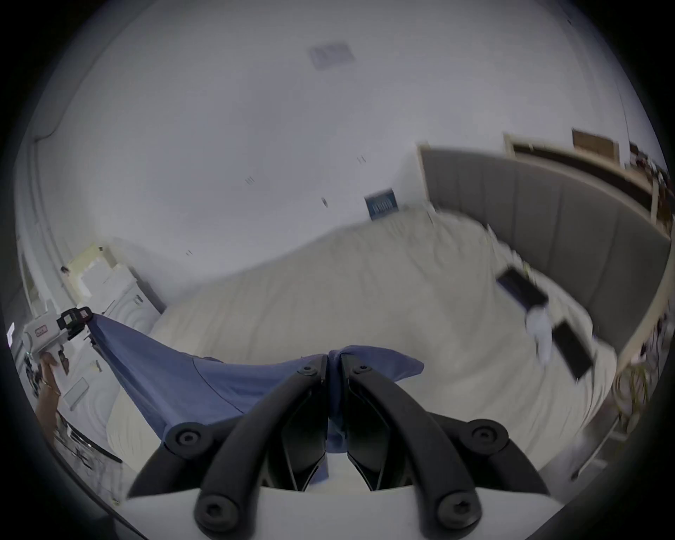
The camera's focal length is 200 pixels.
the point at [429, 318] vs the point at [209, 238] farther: the point at [209, 238]
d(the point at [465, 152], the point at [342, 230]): 73.5 cm
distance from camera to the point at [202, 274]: 121.0 cm
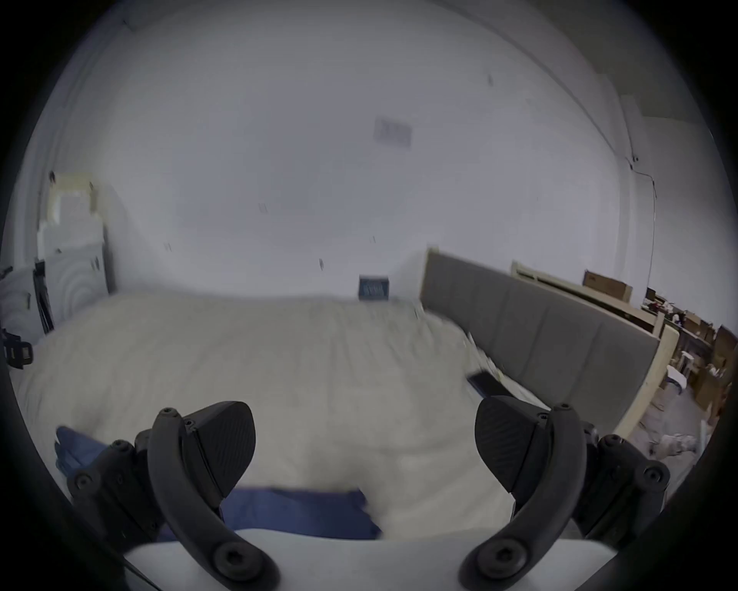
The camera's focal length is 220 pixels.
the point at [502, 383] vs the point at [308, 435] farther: the point at [502, 383]
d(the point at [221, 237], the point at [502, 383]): 141.5 cm
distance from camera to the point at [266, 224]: 104.3 cm
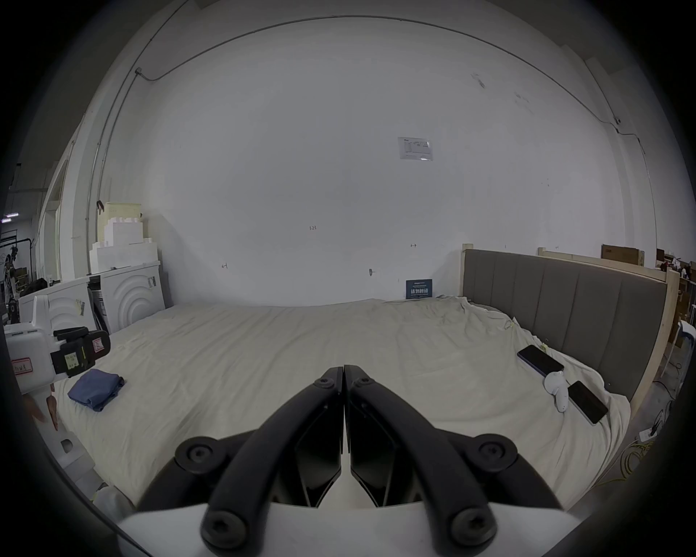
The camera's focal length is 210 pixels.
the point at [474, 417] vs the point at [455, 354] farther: the point at [455, 354]
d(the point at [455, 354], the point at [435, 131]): 135.4 cm
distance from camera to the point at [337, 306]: 114.9 cm
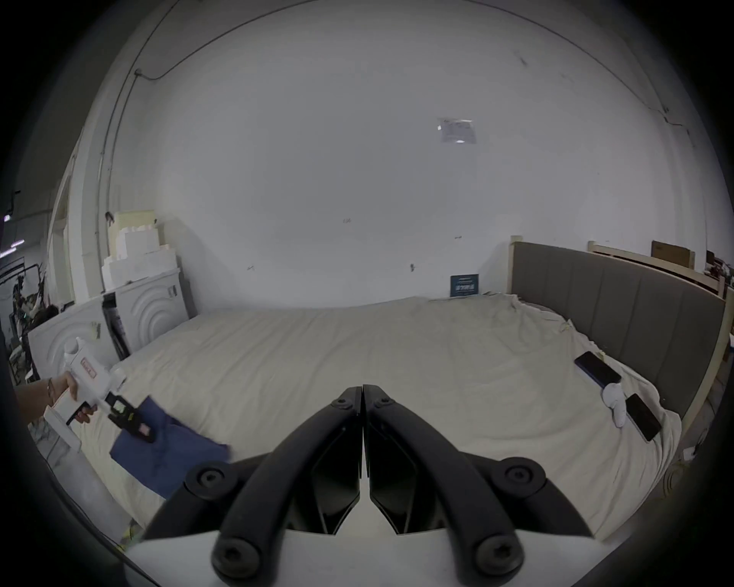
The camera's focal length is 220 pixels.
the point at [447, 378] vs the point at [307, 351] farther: the point at [307, 351]
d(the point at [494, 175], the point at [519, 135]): 39.1 cm
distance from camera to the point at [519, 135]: 88.9 cm
